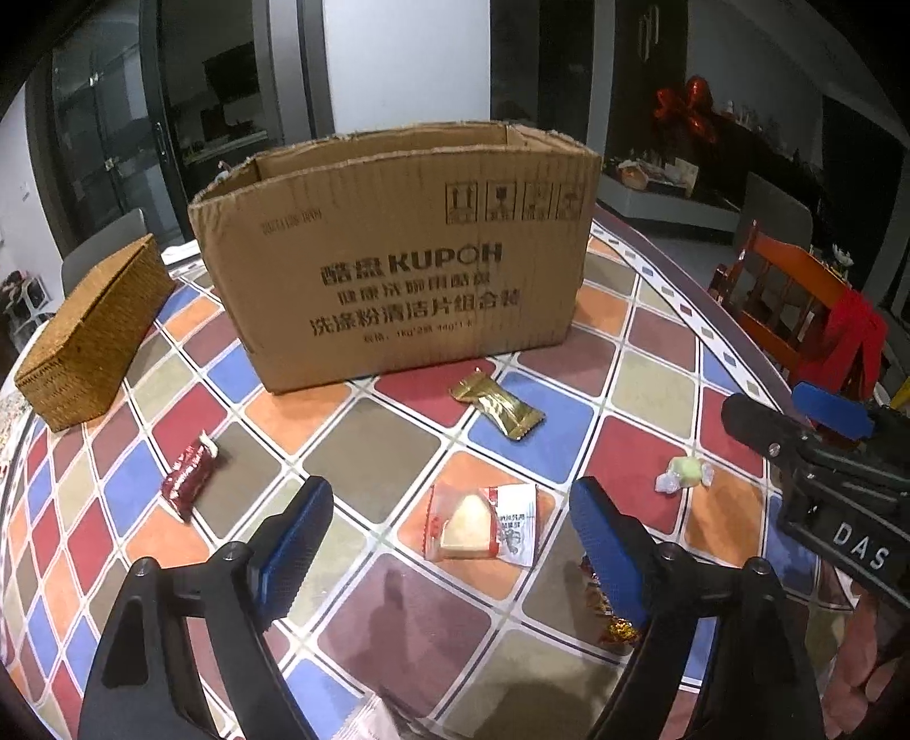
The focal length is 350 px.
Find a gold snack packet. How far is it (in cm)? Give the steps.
Location: (478, 389)
Edge pixels: (462, 379), (531, 429)
Apparent size = √((531 - 462)² + (429 - 379)²) = 85 px
Physical size ≈ 5.8 cm
Distance from the camera = focal length · physical size / apparent size = 350 · 5.8 / 85 = 23.9 cm
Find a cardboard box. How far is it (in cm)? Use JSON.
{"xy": [355, 255], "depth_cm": 17.3}
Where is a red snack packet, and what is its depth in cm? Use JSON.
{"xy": [194, 463], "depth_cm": 18.4}
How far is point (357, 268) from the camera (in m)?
0.180
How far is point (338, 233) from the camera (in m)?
0.161
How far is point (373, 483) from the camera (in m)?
0.196
